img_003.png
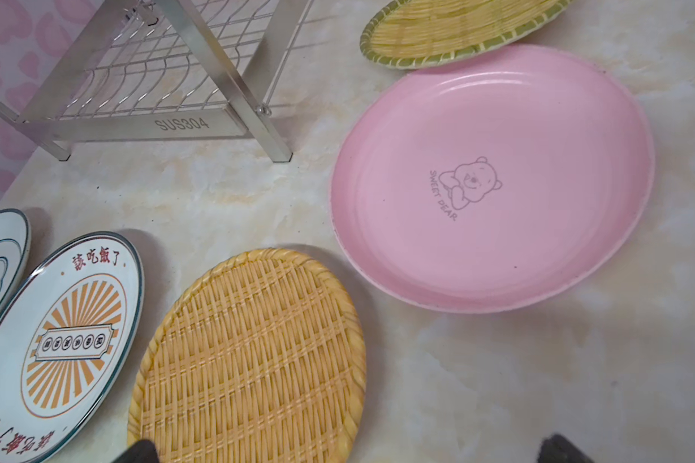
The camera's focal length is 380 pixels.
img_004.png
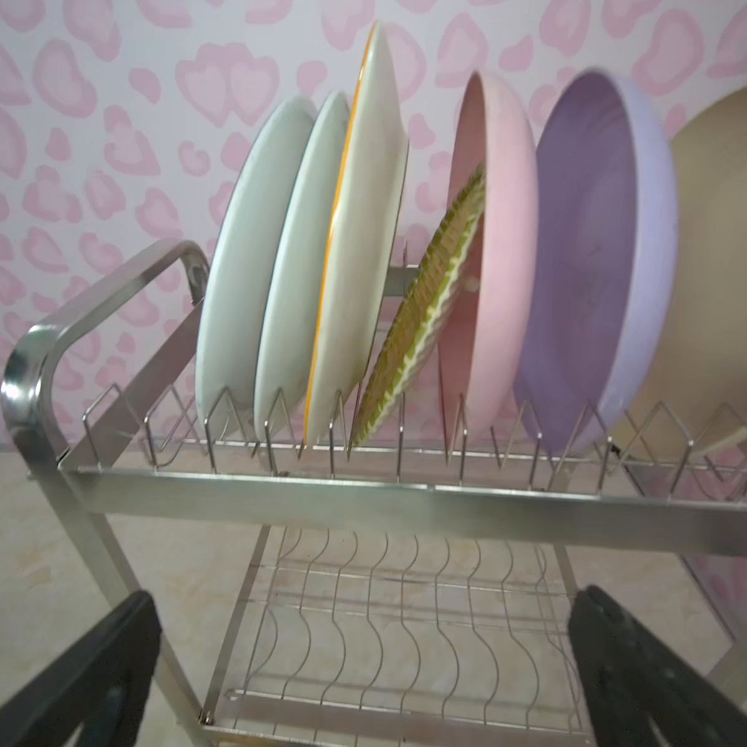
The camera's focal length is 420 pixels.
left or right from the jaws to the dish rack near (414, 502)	right
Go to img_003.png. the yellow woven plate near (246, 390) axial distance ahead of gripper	5.0 inches
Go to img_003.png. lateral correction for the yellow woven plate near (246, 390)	left
